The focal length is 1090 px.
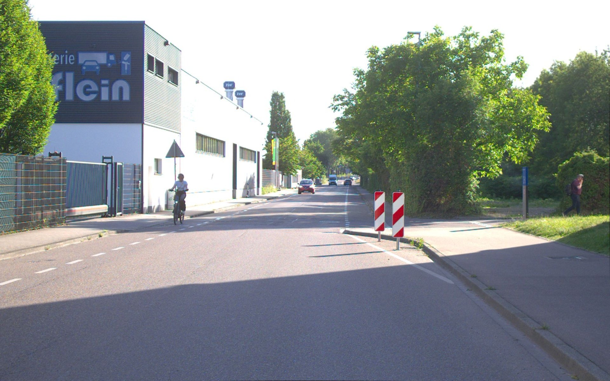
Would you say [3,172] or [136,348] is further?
[3,172]

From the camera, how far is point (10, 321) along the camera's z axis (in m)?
11.8

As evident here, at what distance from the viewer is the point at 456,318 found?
12.5 metres

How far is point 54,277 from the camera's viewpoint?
1720 centimetres

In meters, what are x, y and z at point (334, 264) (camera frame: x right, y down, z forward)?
(0.59, 1.44, 20.21)

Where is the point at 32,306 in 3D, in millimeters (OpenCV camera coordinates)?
(-3285, 1449, 13241)

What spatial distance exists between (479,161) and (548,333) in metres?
36.3

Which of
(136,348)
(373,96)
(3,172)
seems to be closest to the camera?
(136,348)

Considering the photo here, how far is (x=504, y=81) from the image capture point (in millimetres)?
50539

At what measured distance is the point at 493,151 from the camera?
47.3m

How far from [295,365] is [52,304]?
5212 millimetres

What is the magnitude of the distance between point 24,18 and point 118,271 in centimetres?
1072

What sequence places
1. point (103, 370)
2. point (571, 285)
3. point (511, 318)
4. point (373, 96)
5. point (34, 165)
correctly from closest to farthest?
point (103, 370) < point (511, 318) < point (571, 285) < point (34, 165) < point (373, 96)

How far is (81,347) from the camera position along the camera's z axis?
391 inches

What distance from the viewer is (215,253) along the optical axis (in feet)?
73.0

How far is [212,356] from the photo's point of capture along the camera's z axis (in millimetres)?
9523

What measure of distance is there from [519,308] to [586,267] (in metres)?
6.15

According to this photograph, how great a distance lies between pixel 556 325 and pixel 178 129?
43.2m

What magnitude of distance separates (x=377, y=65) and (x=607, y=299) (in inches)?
1474

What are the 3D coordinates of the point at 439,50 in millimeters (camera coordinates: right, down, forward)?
(6098, -6026, 48521)

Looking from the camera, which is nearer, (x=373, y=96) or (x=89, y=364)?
(x=89, y=364)

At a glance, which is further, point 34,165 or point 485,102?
point 485,102

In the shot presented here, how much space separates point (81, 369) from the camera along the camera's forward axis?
883cm
